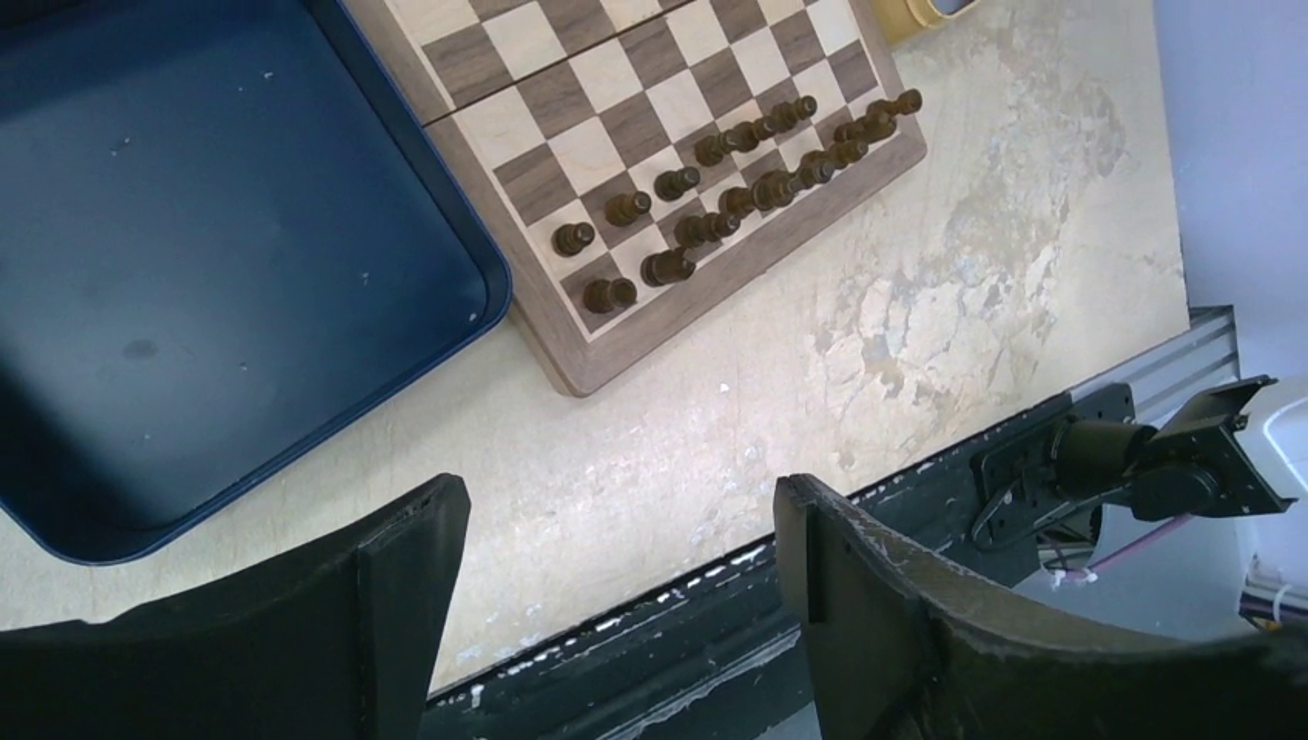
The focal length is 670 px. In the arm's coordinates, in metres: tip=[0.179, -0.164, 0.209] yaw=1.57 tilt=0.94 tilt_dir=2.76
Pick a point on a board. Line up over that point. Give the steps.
Board: at (560, 137)
Spot straight below the gripper: (461, 433)
Gap right in the picture ≈ 0.039 m
Gap up in the picture ≈ 0.142 m
Picture right, in the arm's axes = (cos(yaw), sin(yaw)) = (cos(1.57), sin(1.57)) = (0.001, 1.000)
Picture up, in the arm's axes = (-sin(yaw), cos(yaw)) = (-1.000, 0.001)
Move = gap right × picture right + gap up × picture up = 0.039 × (0.001, 1.000) + 0.142 × (-1.000, 0.001) = (-0.142, 0.039) m
Goal = tip + move = (0.179, -0.164) + (-0.142, 0.039) = (0.037, -0.125) m
Distance to move = √((-0.142)² + 0.039²) = 0.147 m
Already lined up (within 0.02 m)? 0.147 ≥ 0.02, so no
